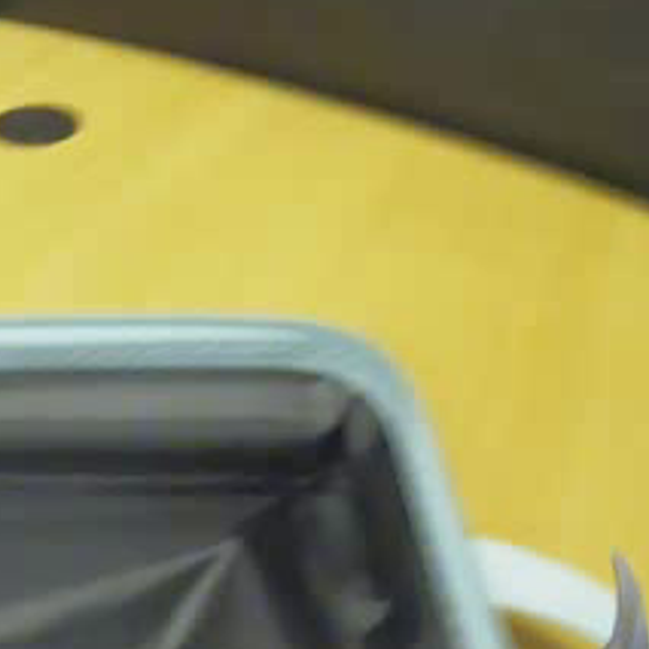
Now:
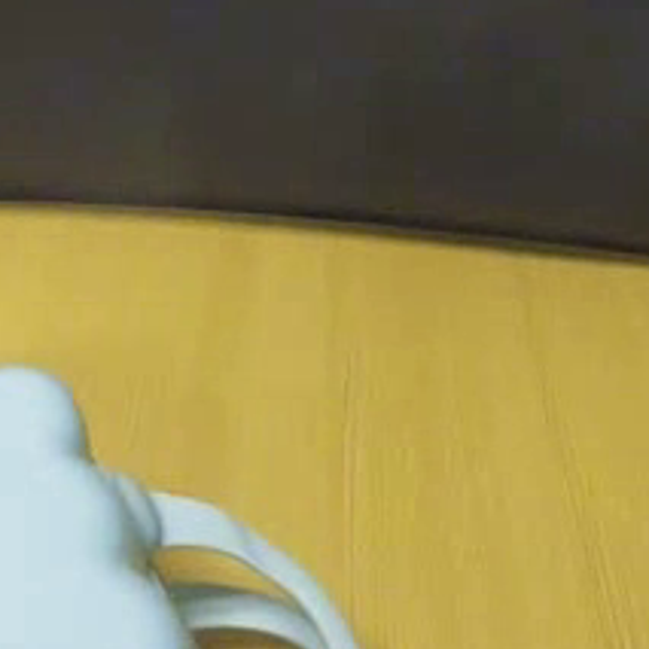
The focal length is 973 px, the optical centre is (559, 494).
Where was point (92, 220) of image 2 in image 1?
[436, 150]
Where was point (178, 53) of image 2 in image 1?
out of view
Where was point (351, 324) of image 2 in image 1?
out of view
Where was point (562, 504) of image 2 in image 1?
out of view
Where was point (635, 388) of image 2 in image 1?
out of view
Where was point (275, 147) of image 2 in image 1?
out of view
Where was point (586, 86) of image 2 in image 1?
out of view
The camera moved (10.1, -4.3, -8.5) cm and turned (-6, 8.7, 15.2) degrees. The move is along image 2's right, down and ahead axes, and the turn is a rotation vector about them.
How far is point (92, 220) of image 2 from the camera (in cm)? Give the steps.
Same point in image 1: (436, 150)
Lens distortion: too large to triangulate
Depth: about 61.1 cm
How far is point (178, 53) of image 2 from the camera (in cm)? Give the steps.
Same point in image 1: out of view, so can't triangulate
Depth: about 50.9 cm
